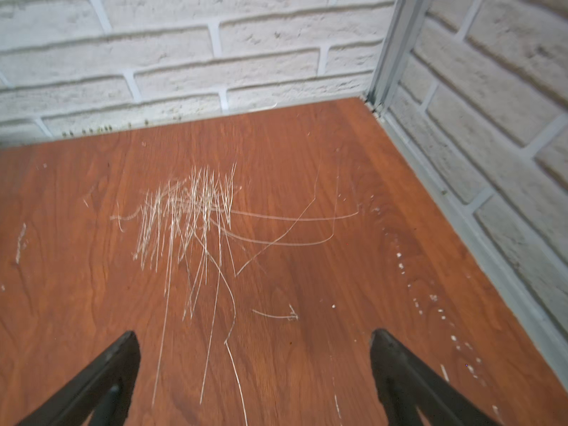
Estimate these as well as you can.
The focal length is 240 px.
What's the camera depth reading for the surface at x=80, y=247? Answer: Roughly 25 cm.
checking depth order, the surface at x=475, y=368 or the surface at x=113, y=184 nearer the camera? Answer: The surface at x=475, y=368 is closer.
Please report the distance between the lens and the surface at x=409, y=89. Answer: Maybe 39 cm.
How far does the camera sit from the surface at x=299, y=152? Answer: Close to 35 cm.
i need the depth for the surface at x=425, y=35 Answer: I'd say 35 cm.
